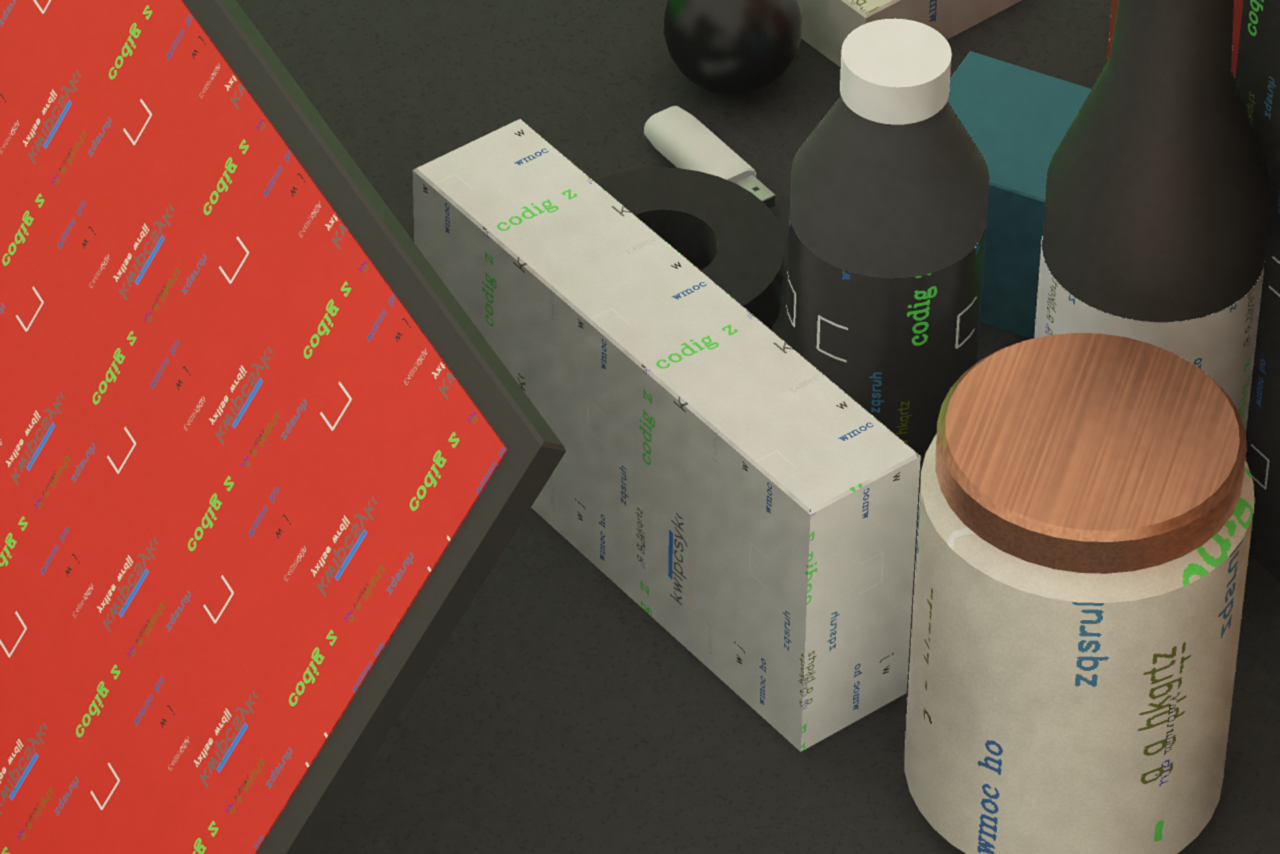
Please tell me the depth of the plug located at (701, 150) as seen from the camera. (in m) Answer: 1.71 m.
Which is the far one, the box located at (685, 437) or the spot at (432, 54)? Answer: The spot at (432, 54).
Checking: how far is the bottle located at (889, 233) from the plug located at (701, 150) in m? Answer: 0.18 m.
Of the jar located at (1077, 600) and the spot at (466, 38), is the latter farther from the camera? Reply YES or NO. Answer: YES.
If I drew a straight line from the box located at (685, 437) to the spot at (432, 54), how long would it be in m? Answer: 0.28 m.
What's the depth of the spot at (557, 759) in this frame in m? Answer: 1.54 m.
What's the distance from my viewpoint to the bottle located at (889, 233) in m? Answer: 1.55 m.
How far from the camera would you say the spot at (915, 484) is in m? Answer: 1.50 m.
